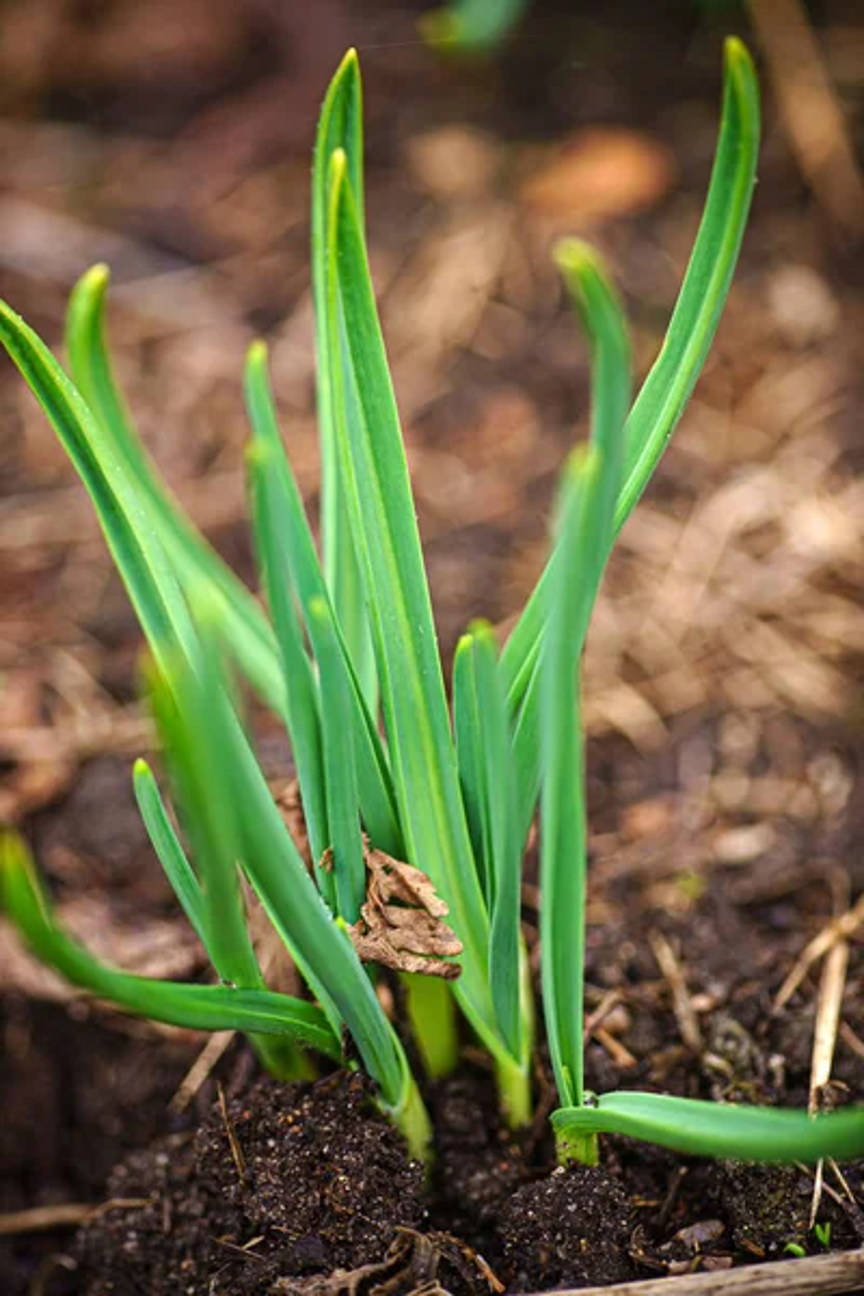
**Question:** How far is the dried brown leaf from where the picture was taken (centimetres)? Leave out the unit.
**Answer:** 27.6

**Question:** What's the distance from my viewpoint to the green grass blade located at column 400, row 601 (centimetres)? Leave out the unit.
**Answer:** 26.8

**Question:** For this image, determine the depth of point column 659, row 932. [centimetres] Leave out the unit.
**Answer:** 34.9

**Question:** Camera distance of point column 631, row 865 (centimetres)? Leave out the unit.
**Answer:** 37.4

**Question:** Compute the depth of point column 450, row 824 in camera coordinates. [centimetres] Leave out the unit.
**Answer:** 27.2

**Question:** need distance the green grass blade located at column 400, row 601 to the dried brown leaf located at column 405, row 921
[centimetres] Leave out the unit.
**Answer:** 5.1

